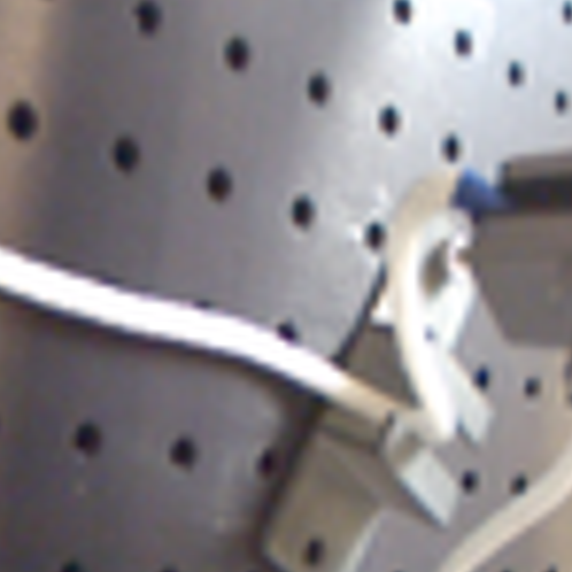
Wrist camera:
The point at <127, 197> is at a depth of 7.2 in.
The range from the camera to the point at <135, 228> is 7.2 in.
The distance from the camera to the point at <197, 65> comes out to 7.5 in.
Comparing the point at <521, 127> and the point at <119, 506>, the smaller distance from the camera belongs to the point at <119, 506>.
